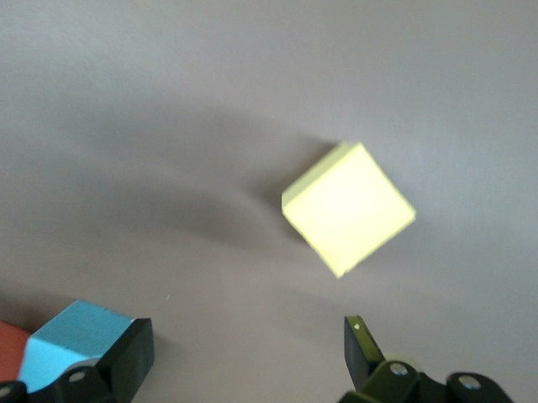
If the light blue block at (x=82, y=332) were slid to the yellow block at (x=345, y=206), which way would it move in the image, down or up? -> Up
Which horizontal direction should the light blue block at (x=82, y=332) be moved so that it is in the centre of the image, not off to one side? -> Right
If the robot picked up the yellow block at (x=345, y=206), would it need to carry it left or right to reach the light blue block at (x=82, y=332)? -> Left
